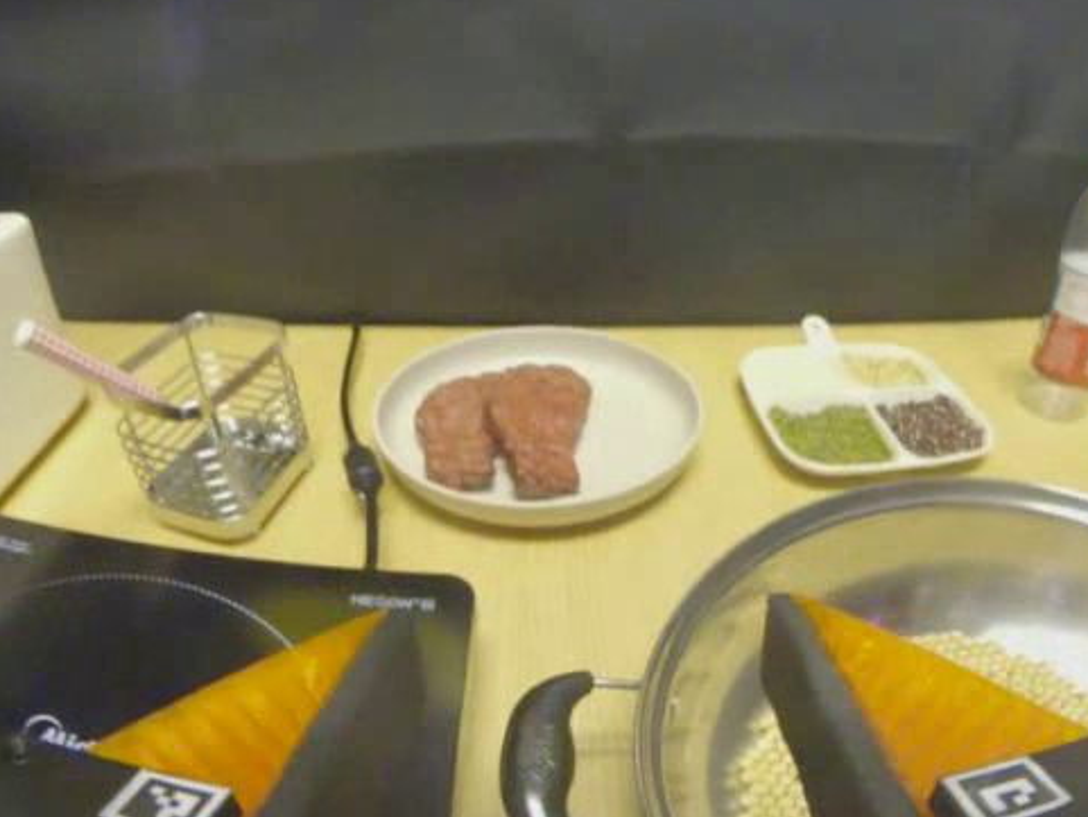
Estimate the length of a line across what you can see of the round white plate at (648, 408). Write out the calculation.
Actual size ≈ 22.2 cm
Opposite edges: (374, 426), (702, 426)
Size in pixels = 702 − 374 = 328 px
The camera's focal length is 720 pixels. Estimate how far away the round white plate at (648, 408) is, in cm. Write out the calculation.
Distance from the camera = focal length × actual size ÷ size in pixels = 720 × 22.2 ÷ 328 = 48.7 cm
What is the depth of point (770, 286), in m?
0.61
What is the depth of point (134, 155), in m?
0.53
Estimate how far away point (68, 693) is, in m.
0.19
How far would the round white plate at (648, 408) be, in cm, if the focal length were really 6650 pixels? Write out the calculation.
Distance from the camera = focal length × actual size ÷ size in pixels = 6650 × 22.2 ÷ 328 = 450.1 cm
